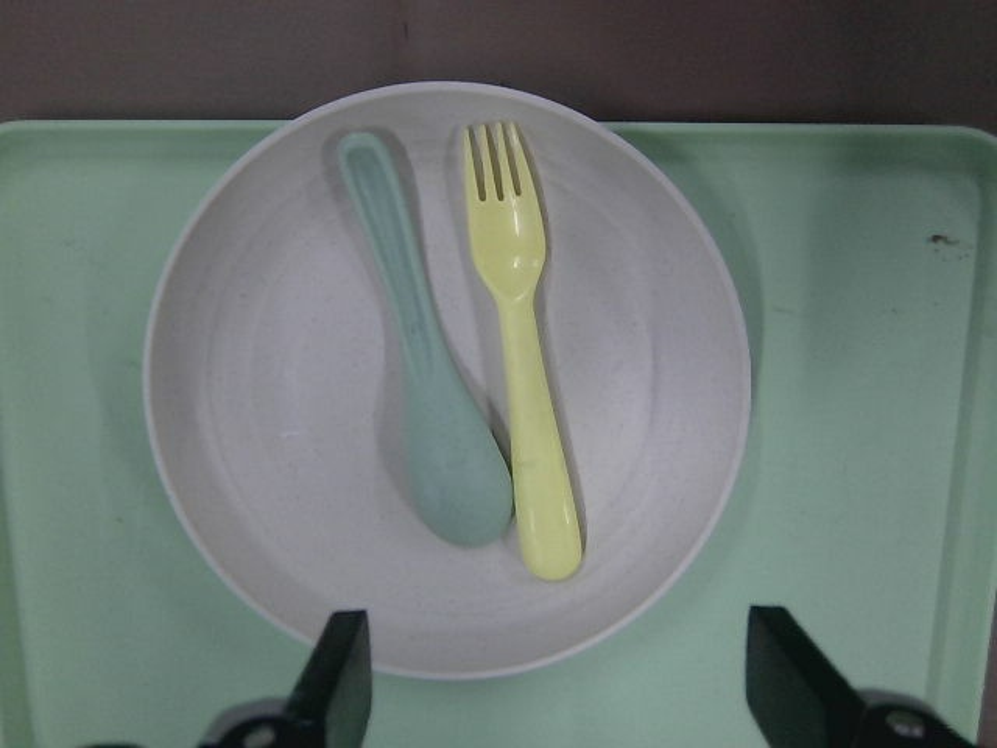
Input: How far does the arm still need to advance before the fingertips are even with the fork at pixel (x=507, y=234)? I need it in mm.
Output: About 90 millimeters
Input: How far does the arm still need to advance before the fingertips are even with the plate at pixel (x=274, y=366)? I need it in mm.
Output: About 100 millimeters
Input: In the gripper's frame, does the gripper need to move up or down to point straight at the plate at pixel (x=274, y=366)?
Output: Up
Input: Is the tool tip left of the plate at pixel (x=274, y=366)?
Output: No
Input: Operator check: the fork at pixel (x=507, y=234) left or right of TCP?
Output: Left
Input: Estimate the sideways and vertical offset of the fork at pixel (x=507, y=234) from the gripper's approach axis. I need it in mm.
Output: 11 millimeters to the left, 96 millimeters up
